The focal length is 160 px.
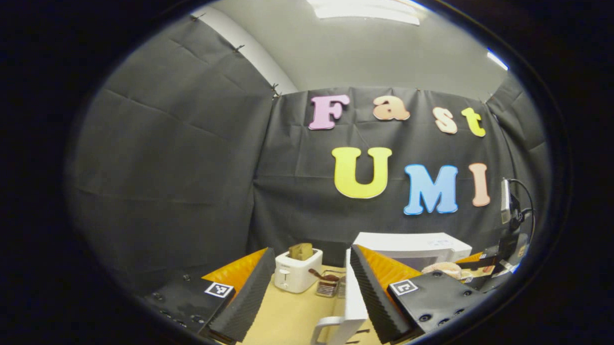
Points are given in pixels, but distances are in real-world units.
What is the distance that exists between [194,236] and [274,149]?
0.794m

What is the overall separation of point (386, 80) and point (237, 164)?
2.568 meters

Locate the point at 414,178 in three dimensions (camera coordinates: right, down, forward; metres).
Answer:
(0.604, 0.034, 0.753)

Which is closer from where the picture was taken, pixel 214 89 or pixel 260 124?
pixel 214 89

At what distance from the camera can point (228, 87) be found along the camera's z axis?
0.811m

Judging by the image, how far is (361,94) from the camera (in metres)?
1.063

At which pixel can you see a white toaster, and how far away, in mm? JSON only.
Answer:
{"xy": [294, 276], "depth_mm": 443}

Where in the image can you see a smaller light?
[496,59]

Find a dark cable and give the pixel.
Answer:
(533, 211)

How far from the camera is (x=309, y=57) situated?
188.9 centimetres

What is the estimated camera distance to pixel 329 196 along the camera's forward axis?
872mm

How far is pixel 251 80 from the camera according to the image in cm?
100.5

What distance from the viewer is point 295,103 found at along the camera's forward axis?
3.986 ft

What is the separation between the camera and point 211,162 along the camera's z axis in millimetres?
724

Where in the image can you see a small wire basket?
(327, 287)

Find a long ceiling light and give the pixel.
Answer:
(364, 6)

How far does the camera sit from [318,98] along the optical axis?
116.2 centimetres

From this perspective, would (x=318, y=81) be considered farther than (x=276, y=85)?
Yes

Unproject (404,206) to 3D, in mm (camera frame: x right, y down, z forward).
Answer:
(529, 207, 734)

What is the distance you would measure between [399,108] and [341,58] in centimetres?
170.4

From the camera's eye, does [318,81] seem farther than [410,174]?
Yes

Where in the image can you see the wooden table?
(285, 318)

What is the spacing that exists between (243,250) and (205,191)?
0.474 m
